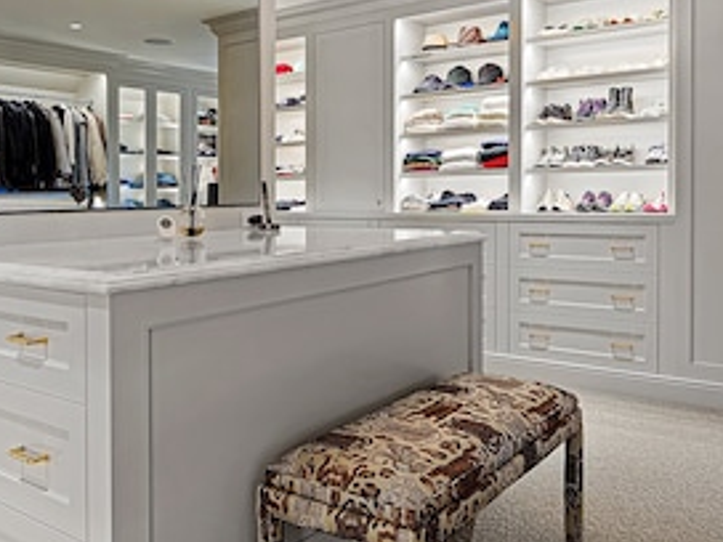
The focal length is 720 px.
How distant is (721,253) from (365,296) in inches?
97.9

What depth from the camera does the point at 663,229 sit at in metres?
3.88

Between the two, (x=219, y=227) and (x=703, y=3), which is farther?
(x=703, y=3)

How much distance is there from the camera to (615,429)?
3.47 meters

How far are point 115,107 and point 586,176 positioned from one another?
3.23m

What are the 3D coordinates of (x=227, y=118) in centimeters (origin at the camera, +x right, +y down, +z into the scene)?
(-55, -65, 305)

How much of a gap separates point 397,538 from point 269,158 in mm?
2087

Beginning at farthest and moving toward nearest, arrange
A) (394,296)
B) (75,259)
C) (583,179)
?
(583,179)
(394,296)
(75,259)

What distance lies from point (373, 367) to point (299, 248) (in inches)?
16.4

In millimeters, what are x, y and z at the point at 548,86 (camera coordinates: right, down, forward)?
(1262, -1240, 4629)

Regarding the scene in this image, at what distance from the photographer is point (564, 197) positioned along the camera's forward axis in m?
4.73

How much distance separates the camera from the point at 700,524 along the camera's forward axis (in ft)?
8.07

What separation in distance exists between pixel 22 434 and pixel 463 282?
57.6 inches

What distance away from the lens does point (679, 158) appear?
381cm

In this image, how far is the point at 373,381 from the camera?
2.15 metres

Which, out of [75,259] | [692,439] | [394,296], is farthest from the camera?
[692,439]

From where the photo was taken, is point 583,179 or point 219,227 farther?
point 583,179

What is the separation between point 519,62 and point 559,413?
10.0ft

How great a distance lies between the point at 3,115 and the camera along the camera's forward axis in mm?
2360

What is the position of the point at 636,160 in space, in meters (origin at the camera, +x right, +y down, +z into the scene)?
(1.74, -0.70, 4.33)

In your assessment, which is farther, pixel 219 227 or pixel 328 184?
pixel 328 184

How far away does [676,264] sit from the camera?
12.6ft

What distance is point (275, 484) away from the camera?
170 cm
